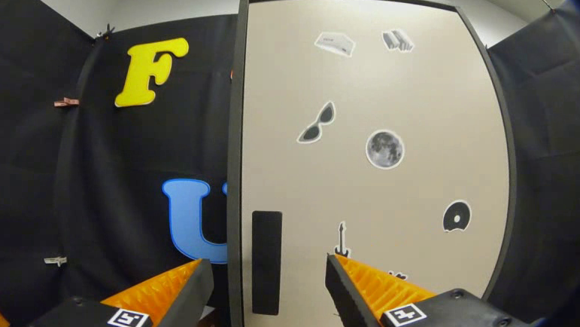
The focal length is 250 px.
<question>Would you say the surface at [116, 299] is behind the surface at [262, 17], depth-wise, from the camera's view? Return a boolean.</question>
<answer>false</answer>
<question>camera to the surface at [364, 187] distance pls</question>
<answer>Along the camera's viewing axis, the surface at [364, 187] is 23.9 centimetres out.</answer>
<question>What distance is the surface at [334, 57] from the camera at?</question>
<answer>Seen from the camera, the surface at [334, 57] lies at a depth of 25.5 centimetres.</answer>
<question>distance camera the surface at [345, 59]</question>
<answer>The photo places the surface at [345, 59] at a depth of 25.3 centimetres.</answer>
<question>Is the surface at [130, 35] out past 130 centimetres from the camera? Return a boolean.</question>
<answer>false</answer>
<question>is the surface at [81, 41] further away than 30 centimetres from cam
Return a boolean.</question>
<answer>true</answer>
